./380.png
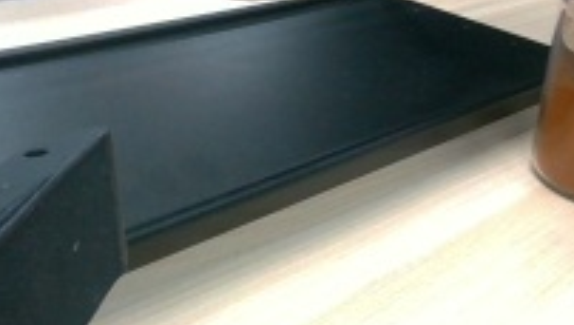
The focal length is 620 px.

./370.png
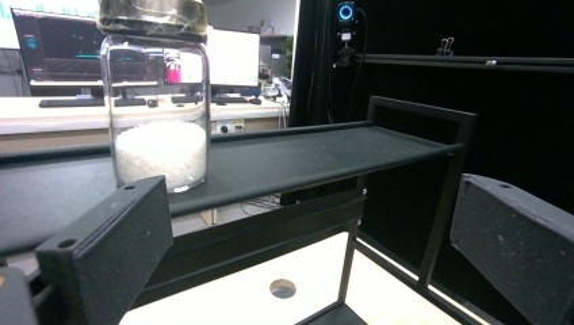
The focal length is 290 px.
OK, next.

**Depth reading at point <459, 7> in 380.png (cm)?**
47.8 centimeters.

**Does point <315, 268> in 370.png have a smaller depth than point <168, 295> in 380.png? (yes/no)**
No.

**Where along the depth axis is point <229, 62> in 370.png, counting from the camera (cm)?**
186.3 centimeters.

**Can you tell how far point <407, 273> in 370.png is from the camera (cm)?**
57.4 centimeters.

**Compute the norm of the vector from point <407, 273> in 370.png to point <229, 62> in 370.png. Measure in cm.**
165.8 centimeters.

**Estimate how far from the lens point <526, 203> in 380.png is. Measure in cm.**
25.7 centimeters.

